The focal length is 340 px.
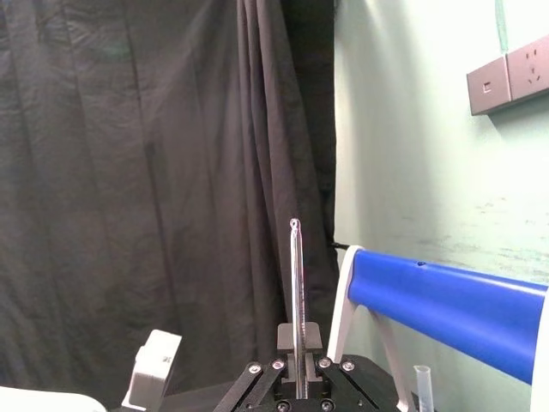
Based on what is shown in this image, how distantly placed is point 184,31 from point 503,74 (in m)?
0.951

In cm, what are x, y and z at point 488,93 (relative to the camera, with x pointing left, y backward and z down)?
(-39.8, -63.3, -22.4)

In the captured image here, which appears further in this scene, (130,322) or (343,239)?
(343,239)

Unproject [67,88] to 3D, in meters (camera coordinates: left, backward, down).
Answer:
(0.693, -1.103, -0.404)

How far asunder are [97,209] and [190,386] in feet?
2.215

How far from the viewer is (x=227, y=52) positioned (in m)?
1.127

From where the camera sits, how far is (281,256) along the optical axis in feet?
2.894

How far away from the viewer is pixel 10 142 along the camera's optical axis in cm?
109.8

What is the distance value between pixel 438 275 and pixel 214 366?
1009 millimetres

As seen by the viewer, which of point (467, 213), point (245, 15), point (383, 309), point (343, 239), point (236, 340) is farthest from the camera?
point (343, 239)

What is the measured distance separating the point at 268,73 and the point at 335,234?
2.491 feet

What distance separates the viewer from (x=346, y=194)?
1.286m

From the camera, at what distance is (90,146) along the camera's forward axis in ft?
3.637

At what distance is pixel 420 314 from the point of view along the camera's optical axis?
34.3cm

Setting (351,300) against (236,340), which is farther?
(236,340)

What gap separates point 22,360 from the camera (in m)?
1.109

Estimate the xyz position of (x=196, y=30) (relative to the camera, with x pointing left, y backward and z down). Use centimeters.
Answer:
(27.2, -111.5, -60.2)

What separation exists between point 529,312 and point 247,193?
32.55 inches

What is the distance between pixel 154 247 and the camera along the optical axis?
112.6 centimetres

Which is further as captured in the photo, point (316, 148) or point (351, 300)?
point (316, 148)

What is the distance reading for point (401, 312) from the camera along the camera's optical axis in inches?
14.60

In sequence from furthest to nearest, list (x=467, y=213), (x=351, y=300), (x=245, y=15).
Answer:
(x=245, y=15) > (x=467, y=213) > (x=351, y=300)

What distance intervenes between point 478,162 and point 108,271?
1114mm
